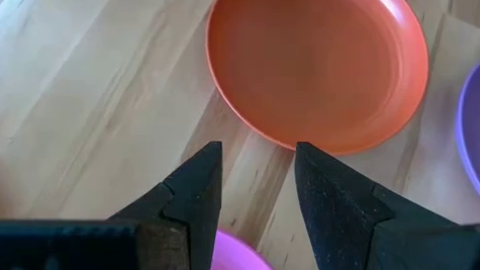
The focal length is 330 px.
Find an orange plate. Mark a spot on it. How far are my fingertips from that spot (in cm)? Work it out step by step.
Where the fingertips would meet: at (263, 157), depth ≈ 11.0 cm
Orange plate: at (317, 57), depth ≈ 31.1 cm
Ahead = object depth - fingertip depth = 31.1 - 11.0 = 20.1 cm
Right of the fingertips ≈ 7.0 cm
Down from the fingertips ≈ -6.0 cm
Straight-line distance = sqrt(ahead^2 + right^2 + down^2) = sqrt(20.1^2 + 7.0^2 + (-6.0)^2) = 22.1 cm
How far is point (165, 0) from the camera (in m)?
0.327
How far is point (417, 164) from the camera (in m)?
0.292
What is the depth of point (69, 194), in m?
0.264
